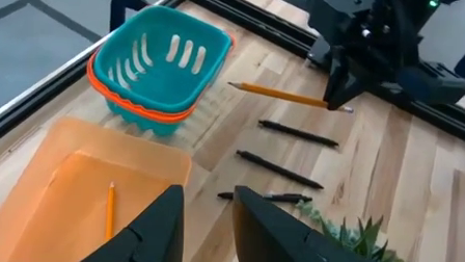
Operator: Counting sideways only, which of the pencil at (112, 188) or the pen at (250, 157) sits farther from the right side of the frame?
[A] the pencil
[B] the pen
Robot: [A] the pencil
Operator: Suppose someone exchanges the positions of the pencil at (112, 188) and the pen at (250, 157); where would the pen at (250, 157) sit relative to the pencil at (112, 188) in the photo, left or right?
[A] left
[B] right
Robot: [A] left
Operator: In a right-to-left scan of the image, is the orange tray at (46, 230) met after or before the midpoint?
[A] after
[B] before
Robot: [A] after
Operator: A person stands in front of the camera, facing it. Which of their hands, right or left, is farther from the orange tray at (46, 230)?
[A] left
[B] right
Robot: [A] left
